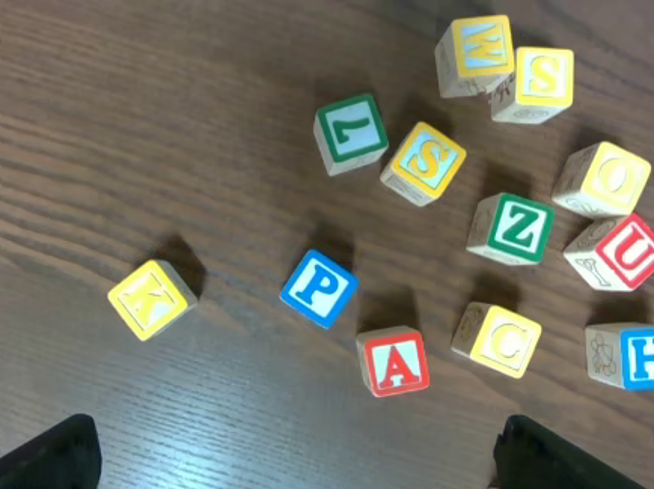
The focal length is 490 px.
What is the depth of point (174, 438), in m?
0.273
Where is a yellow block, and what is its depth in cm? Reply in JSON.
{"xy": [507, 339], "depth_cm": 24.8}
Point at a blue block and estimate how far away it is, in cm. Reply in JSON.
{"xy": [650, 343], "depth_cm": 24.9}
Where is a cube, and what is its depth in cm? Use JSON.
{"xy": [422, 166], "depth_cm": 24.8}
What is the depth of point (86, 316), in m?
0.273
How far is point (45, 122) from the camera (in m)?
0.274
